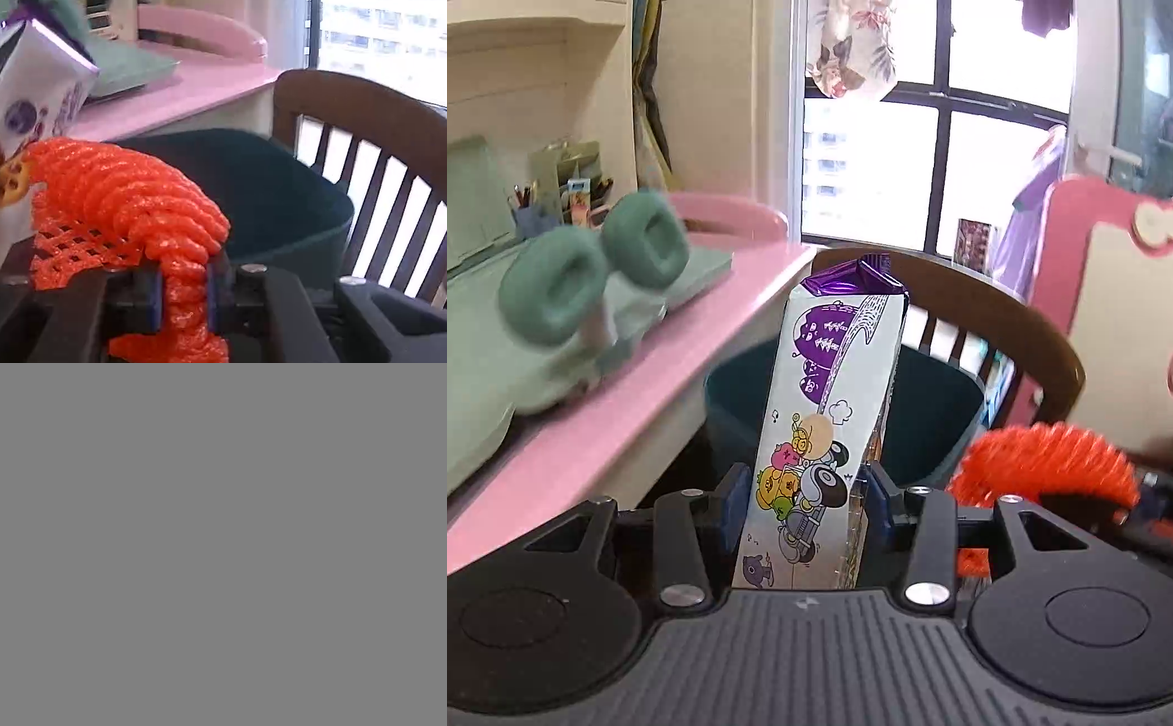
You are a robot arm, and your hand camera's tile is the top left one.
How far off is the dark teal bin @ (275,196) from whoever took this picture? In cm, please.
47.9 centimeters
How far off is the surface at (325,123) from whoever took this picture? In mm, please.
626 millimeters
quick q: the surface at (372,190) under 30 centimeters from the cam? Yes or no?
No
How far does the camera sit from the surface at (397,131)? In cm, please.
50.7 centimeters
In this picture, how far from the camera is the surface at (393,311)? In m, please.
0.083 meters
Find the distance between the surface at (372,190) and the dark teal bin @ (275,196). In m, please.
0.167 meters
